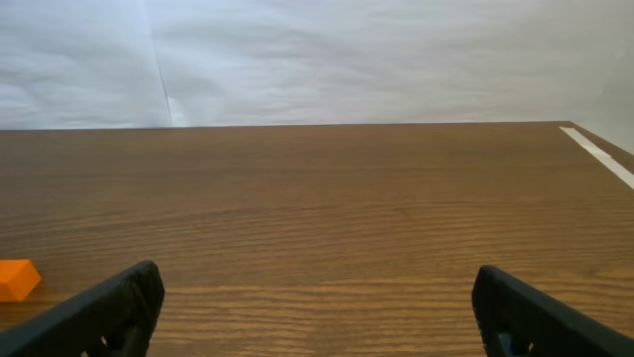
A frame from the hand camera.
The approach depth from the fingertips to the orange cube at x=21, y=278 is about 13.9 cm.
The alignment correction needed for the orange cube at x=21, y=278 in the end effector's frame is 27.1 cm left and 14.2 cm down.
